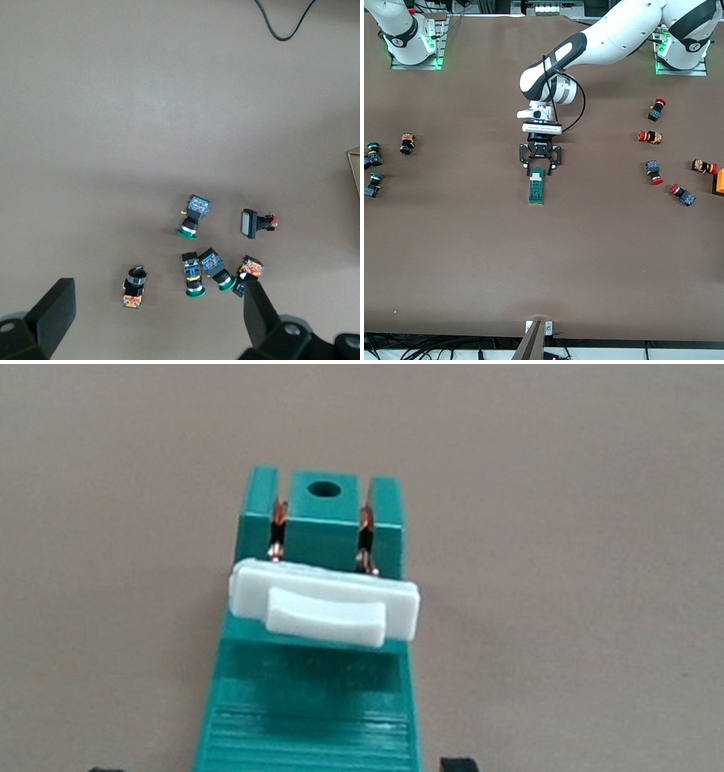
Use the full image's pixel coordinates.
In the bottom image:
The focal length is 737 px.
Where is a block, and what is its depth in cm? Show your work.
Location: (308, 712)
Opposite edges: (206, 694), (415, 712)
Apparent size = √((415 − 206)² + (712 − 694)²) = 210 px
True size ≈ 4.1 cm
Distance = focal length × true size / apparent size = 737 × 4.1 / 210 = 14.4 cm
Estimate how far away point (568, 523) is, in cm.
27.8
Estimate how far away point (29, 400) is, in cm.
33.1
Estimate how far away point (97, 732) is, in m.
0.171
